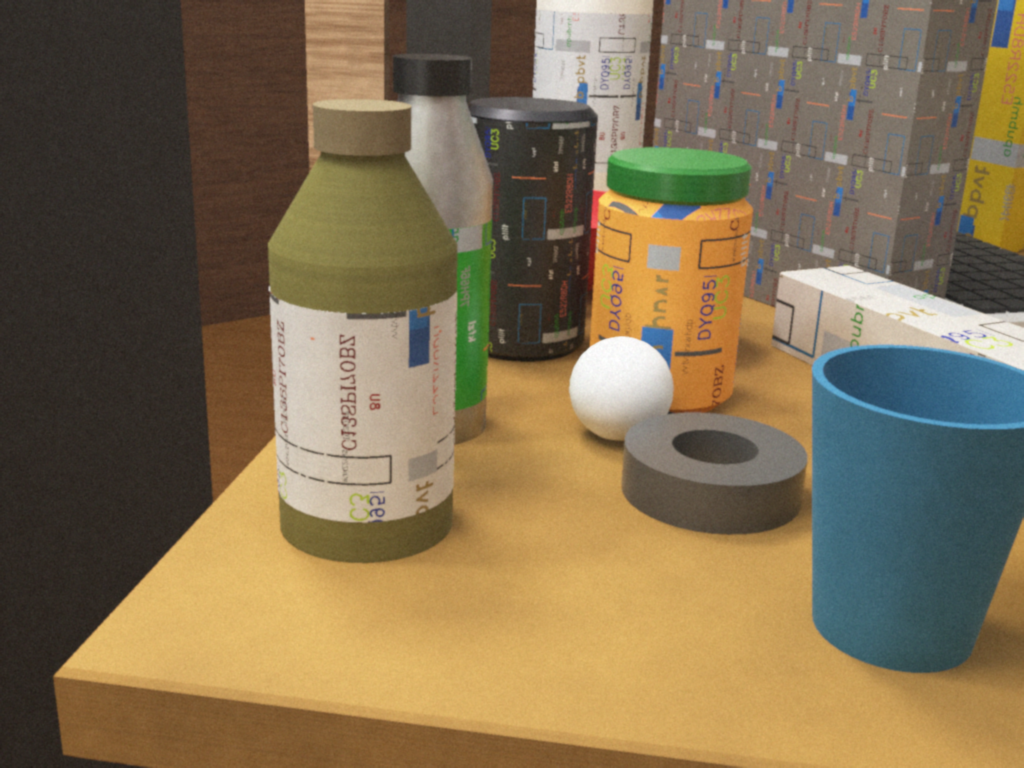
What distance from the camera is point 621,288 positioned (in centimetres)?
47.5

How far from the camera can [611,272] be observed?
47.8 centimetres

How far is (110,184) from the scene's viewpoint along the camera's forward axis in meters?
0.994

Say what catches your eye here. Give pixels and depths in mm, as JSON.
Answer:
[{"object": "bottle", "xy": [363, 345], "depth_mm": 337}, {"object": "can", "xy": [538, 222], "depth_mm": 526}]

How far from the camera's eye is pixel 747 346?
0.590m

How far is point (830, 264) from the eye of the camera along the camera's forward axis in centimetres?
62.0

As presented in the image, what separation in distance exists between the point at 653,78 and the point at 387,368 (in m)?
4.336

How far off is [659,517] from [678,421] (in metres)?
0.053

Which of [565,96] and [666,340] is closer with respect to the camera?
[666,340]

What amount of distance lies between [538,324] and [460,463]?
0.414 ft

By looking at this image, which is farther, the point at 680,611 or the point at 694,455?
the point at 694,455

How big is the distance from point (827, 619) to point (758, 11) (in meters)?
0.419

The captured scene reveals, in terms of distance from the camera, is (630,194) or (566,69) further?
(566,69)

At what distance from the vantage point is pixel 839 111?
1.960 feet

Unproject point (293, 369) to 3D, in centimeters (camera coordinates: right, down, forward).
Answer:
(-6.8, -0.5, 34.7)

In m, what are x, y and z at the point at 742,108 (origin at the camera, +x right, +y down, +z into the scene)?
(0.136, -0.162, 0.657)

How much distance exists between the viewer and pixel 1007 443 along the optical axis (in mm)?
282

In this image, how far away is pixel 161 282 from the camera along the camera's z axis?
1.110m
